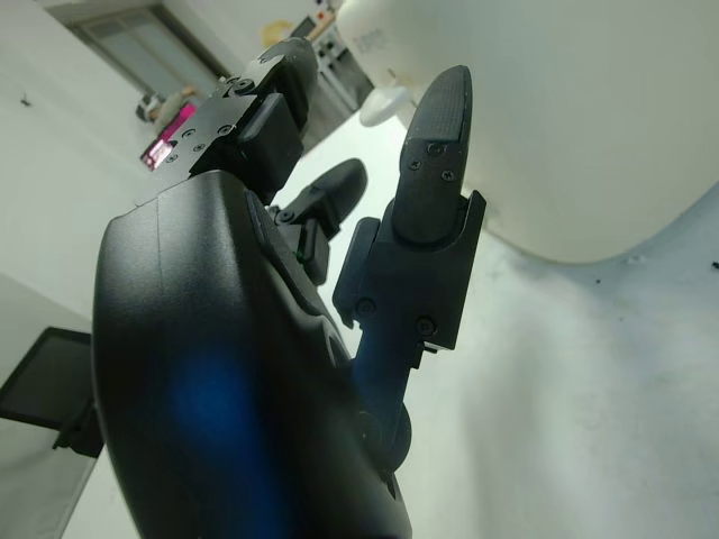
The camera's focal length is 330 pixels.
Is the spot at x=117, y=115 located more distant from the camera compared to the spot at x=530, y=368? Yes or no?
Yes.
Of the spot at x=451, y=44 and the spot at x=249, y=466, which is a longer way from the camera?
The spot at x=451, y=44.
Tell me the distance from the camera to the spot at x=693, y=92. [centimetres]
About 12.1 centimeters.
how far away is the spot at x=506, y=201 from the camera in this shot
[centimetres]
About 16.2 centimeters.
